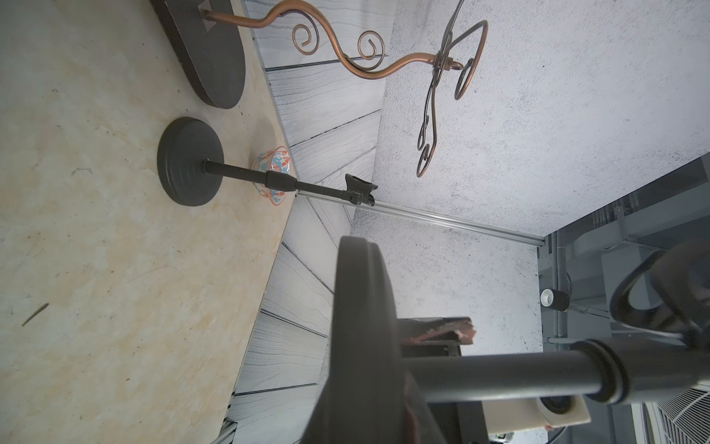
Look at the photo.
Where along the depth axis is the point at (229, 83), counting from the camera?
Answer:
38 centimeters.
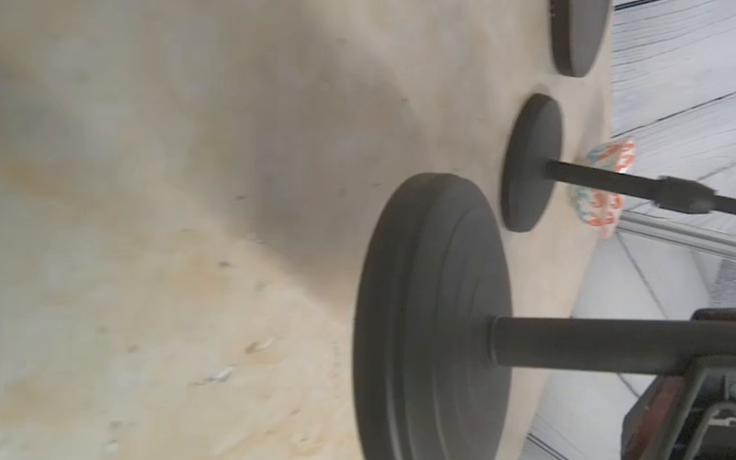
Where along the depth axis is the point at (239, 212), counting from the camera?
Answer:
19 centimeters.
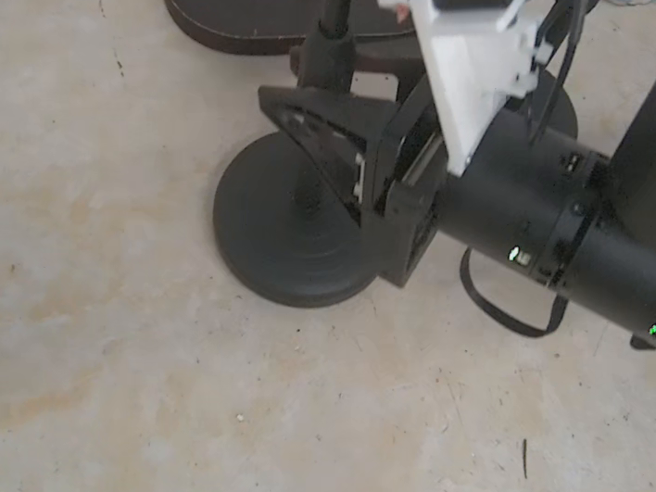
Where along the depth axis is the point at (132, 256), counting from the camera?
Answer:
38 centimeters.
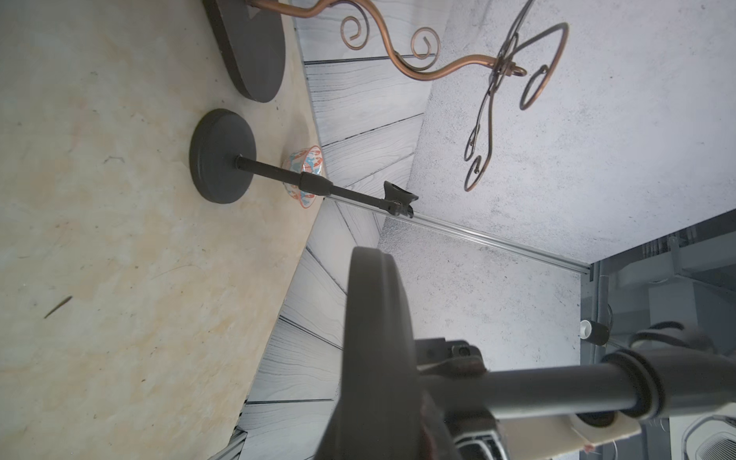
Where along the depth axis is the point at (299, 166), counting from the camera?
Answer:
51 centimeters.
